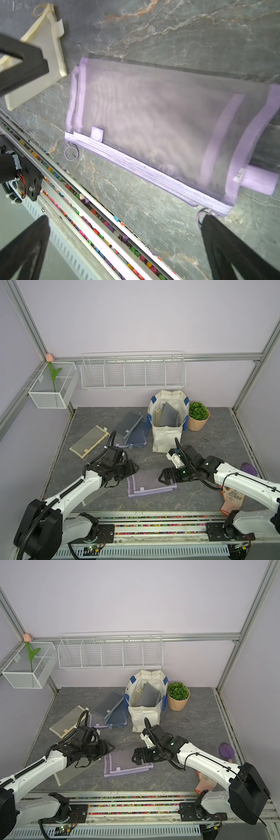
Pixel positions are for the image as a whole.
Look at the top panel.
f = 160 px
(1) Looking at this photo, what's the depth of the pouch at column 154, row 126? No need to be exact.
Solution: 20 cm.
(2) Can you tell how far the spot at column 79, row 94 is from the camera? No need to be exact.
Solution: 24 cm.
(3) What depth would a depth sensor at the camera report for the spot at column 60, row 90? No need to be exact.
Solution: 27 cm.
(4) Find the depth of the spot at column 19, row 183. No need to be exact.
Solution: 35 cm.
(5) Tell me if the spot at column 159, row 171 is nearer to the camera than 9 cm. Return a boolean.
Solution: False
